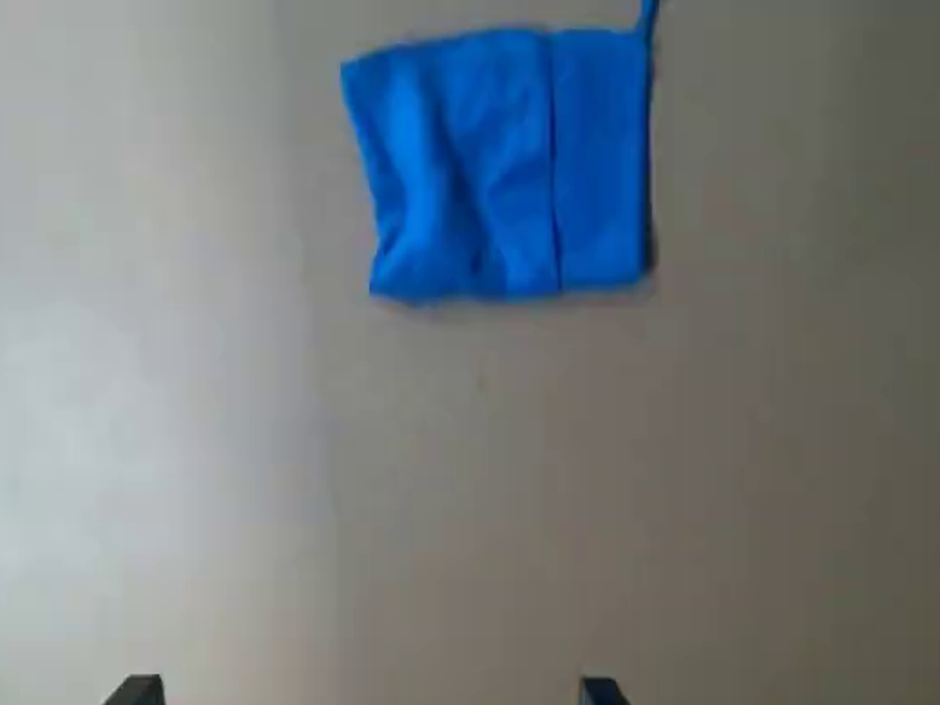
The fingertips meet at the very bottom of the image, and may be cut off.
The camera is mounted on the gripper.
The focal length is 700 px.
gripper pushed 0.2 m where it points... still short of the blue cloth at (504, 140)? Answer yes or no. Yes
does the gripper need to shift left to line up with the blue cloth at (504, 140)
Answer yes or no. No
